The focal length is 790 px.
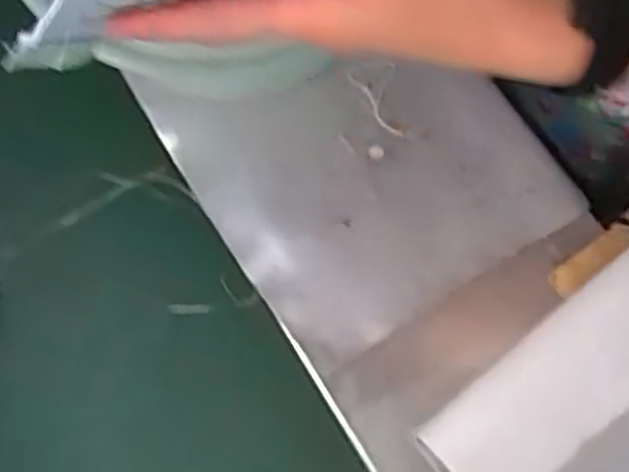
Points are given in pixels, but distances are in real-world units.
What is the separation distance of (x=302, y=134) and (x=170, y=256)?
143 mm

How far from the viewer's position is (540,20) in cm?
29.3

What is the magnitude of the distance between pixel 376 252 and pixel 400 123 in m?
0.109

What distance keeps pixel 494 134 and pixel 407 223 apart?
0.103 metres

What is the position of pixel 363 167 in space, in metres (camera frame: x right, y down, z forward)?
(0.038, -0.053, 0.614)

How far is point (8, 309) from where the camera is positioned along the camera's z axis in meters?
0.614

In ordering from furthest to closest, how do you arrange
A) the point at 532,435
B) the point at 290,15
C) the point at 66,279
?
the point at 66,279 > the point at 532,435 > the point at 290,15

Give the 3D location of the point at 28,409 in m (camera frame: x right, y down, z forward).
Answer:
(-0.218, 0.131, 0.607)

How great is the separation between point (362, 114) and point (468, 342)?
0.640ft

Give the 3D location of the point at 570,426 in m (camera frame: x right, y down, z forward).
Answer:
(0.172, 0.128, 0.545)

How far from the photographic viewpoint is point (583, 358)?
1.839 feet

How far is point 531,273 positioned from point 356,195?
0.141 metres

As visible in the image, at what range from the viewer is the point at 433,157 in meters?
0.617

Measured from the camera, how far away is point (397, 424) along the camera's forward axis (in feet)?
1.873

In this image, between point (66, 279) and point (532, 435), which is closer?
point (532, 435)

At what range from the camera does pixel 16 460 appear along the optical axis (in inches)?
23.51

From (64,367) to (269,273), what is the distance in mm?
178

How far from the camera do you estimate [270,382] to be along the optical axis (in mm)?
594

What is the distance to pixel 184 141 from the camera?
0.621m

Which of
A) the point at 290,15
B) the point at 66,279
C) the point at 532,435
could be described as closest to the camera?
the point at 290,15

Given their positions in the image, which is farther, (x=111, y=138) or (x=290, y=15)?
(x=111, y=138)

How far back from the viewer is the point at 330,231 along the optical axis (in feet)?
1.944
